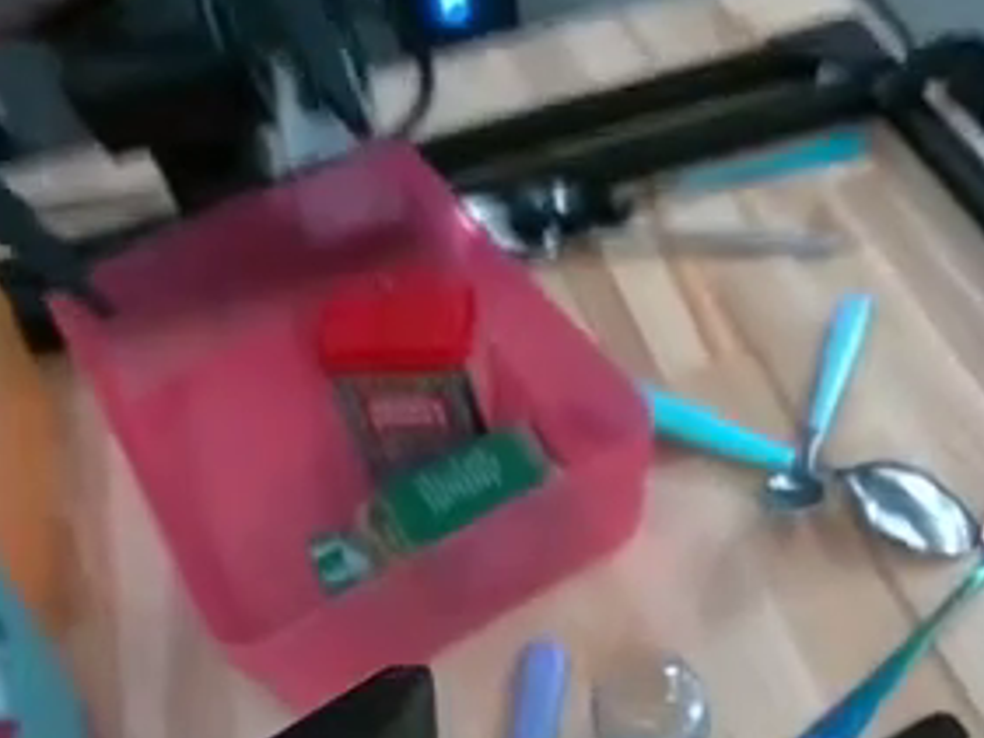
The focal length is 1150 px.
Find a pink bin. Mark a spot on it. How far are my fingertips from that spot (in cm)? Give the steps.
Where the fingertips would meet: at (761, 726), depth ≈ 10.9 cm
Pink bin: at (201, 362), depth ≈ 58.2 cm
Forward = object depth − fingertip depth = 58.2 − 10.9 = 47.3 cm
Right of the fingertips ≈ -24.0 cm
Down from the fingertips ≈ -10.5 cm
Total distance = √(forward² + right² + down²) = √(47.3² + (-24.0)² + (-10.5)²) = 54.1 cm
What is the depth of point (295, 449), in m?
0.540
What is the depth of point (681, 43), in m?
0.704
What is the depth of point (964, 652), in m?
0.439
